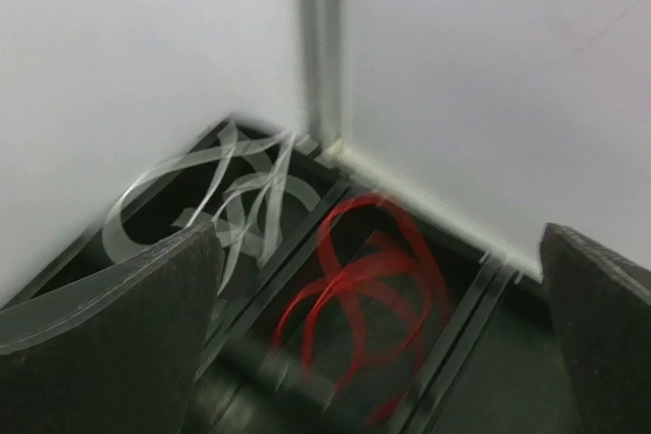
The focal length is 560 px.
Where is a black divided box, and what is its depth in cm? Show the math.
Pixel: (280, 431)
Opposite edges: (243, 314), (405, 420)
Size in the image = √((405 − 243)² + (420 − 314)²) = 194 px
Real size ≈ 11.7 cm
Depth = focal length × real size ÷ size in the image = 560 × 11.7 ÷ 194 = 33.8 cm
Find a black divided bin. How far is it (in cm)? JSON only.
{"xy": [157, 213], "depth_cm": 41.4}
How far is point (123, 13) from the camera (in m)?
0.327
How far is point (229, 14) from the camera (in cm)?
40.2
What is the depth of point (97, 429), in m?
0.086
